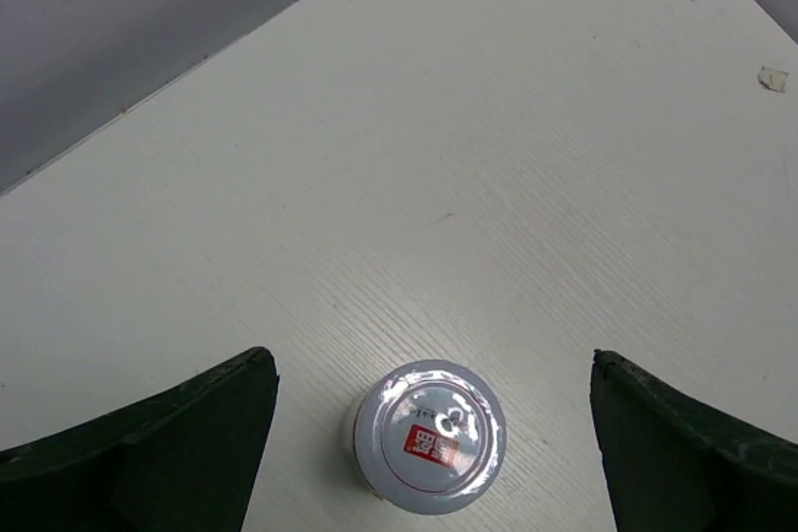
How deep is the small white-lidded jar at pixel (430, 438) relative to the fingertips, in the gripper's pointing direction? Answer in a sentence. The fingertips would draw level with the small white-lidded jar at pixel (430, 438) after a forward move of 0.7 in.
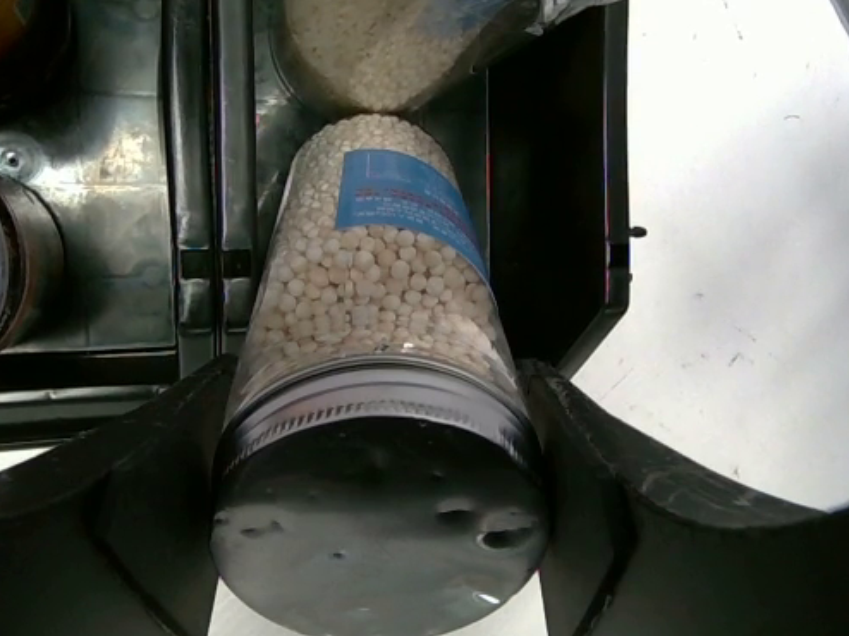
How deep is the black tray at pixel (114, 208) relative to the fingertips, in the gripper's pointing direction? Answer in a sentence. The fingertips would draw level with the black tray at pixel (114, 208) after a forward move of 3.4 in.
